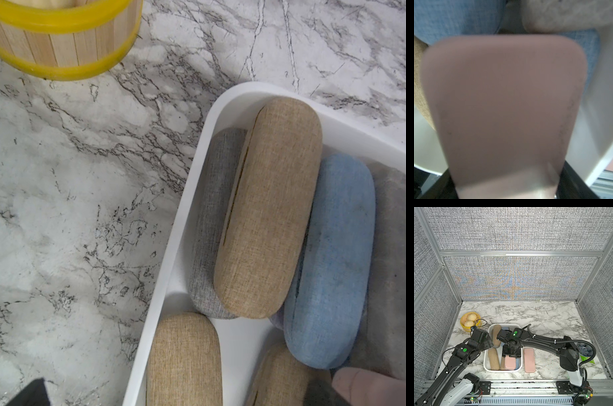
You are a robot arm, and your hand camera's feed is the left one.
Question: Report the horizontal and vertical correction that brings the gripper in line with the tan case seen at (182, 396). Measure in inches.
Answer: 0.4 in to the right; 4.1 in down

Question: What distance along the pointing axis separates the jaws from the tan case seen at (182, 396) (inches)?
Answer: approx. 2.8 in

